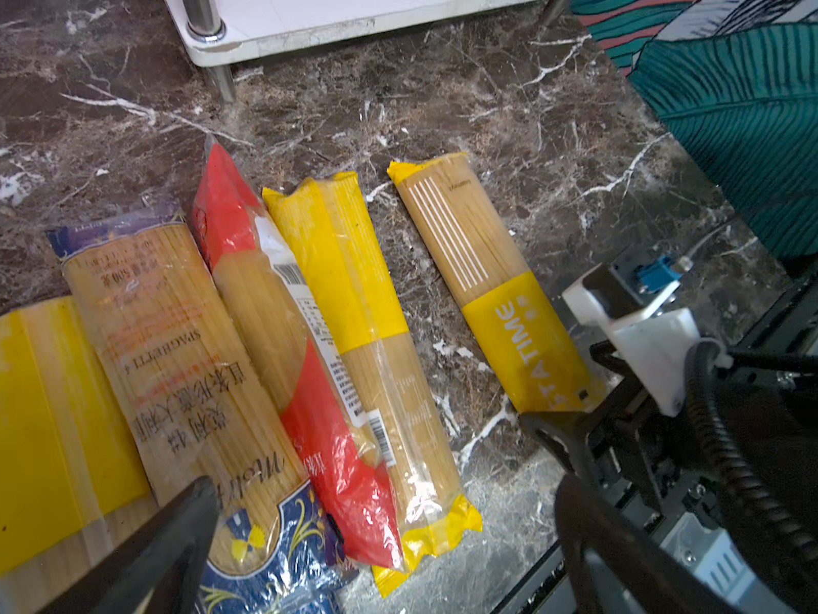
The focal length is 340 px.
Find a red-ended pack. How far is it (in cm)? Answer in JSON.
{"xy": [258, 278], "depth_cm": 24.3}
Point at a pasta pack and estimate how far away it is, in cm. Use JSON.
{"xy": [197, 406], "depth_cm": 20.7}
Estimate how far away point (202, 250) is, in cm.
25.7
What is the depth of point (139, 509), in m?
0.209
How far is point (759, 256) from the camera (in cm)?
43.6
